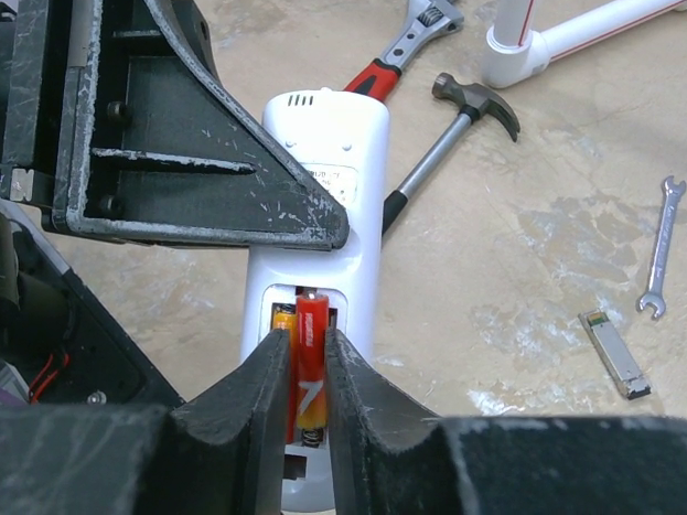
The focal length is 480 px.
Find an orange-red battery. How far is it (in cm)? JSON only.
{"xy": [310, 300], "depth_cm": 15.1}
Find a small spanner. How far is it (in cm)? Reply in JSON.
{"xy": [674, 190], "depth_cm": 33.8}
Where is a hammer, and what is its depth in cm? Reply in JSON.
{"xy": [479, 102], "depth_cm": 37.9}
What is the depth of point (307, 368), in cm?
14.8
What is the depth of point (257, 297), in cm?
16.0
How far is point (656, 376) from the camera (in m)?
0.30
